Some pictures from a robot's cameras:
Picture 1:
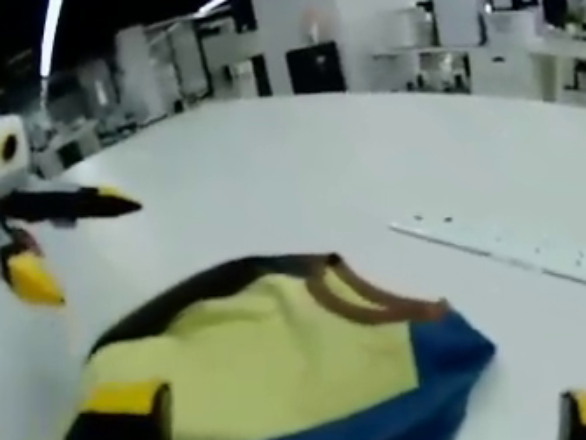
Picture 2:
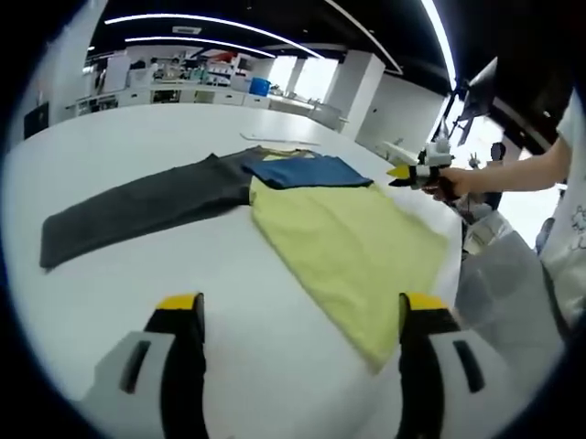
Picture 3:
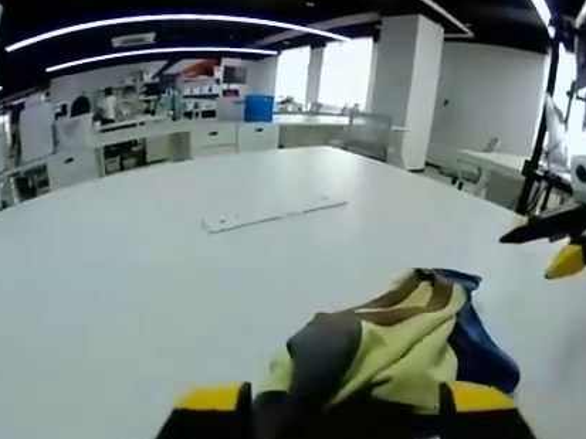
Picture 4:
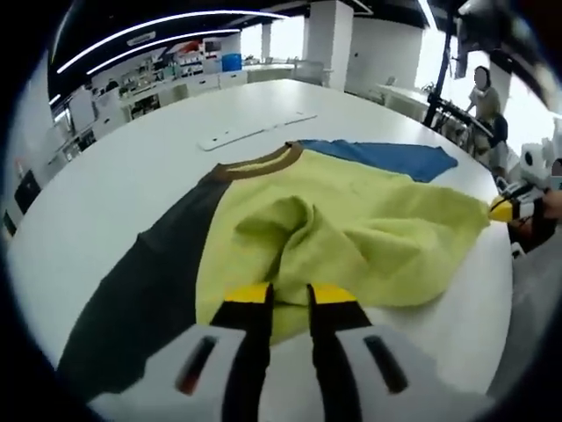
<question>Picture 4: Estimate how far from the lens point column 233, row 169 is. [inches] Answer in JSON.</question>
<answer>{"result_in": 9.5}</answer>
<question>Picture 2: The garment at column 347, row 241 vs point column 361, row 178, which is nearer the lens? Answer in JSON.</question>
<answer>{"result": "garment at column 347, row 241"}</answer>
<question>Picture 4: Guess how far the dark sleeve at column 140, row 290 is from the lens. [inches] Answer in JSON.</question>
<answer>{"result_in": 4.8}</answer>
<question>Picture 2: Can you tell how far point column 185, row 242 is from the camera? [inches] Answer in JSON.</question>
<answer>{"result_in": 6.6}</answer>
